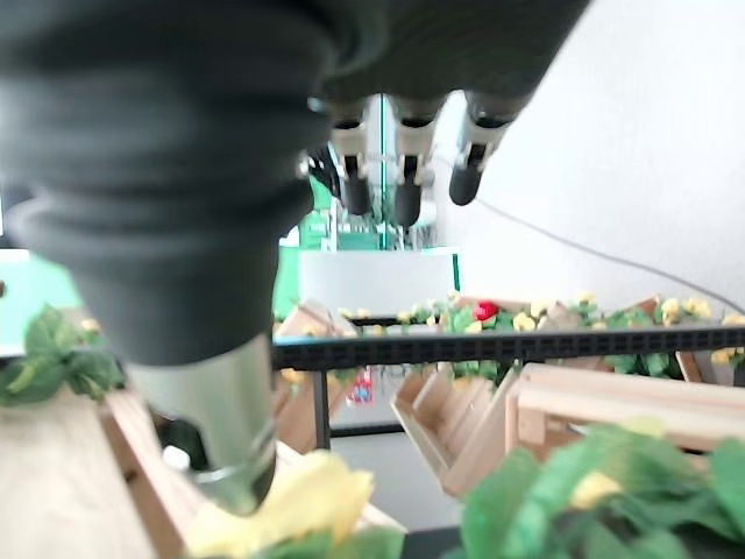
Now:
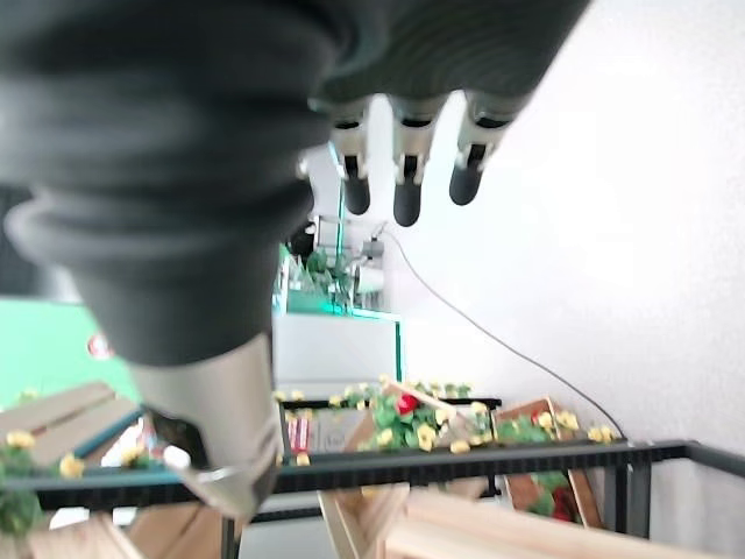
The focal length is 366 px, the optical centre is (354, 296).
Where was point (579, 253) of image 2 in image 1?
[696, 120]
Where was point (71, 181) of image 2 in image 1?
on the gripper
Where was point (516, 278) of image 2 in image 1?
[607, 171]
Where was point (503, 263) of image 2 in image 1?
[589, 158]
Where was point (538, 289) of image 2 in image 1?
[638, 177]
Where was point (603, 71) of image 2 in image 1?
out of view
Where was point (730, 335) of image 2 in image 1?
out of view
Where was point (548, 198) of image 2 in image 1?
[651, 63]
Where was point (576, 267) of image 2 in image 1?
[693, 137]
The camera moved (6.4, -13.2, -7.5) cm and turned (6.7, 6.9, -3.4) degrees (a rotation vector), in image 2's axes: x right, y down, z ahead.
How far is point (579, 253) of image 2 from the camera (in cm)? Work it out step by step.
Same point in image 1: (696, 120)
Lens distortion: small
With the camera's turn undone = (696, 120) rotated by (-6.7, -6.9, 3.4) degrees = (617, 200)
Disparity in y = 200 − 253 = -53 px
Pixels from centre = 200 − 296 = -96 px
Depth = (focal length × move down − pixels from centre × move ahead) / disparity = (366 × (-13.2) − (-96) × (-7.5)) / (-53) = (-4831.2 − 720) / (-53) = -5551.2 / (-53) = 104.7 cm
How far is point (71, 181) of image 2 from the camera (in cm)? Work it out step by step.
Same point in image 1: it moves with the camera, so can't triangulate
Estimated depth ≈ 5.1 cm
